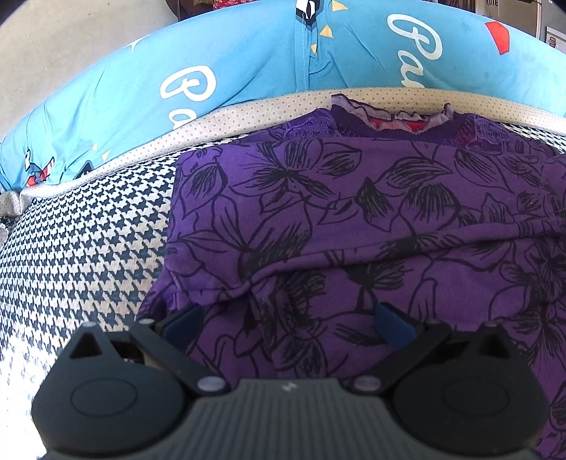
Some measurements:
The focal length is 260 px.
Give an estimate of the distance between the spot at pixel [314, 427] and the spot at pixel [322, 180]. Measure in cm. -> Somewhere around 19.1 cm.
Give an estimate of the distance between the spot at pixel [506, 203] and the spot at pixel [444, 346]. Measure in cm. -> Somewhere around 17.0 cm.
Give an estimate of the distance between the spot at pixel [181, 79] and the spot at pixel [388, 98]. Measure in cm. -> Somewhere around 26.7 cm.
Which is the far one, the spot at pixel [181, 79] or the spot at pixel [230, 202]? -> I think the spot at pixel [181, 79].
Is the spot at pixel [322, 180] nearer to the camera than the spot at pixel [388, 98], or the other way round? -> The closer one is the spot at pixel [322, 180].
